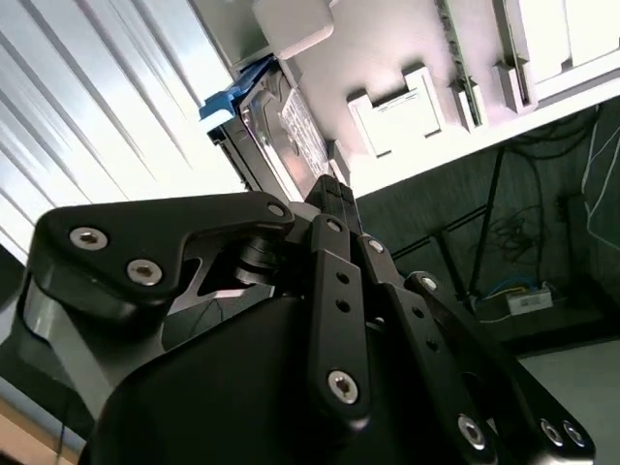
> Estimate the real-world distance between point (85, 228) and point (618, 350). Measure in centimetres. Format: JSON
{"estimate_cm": 194.6}
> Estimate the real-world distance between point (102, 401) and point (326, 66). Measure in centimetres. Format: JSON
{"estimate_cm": 28.4}
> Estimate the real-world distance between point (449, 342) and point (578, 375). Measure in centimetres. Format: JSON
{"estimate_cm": 179.0}
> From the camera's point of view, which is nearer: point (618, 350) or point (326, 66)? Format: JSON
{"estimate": "point (326, 66)"}
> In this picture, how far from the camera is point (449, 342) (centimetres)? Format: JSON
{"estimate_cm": 10.6}
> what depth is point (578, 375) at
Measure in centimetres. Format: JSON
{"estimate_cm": 147.9}
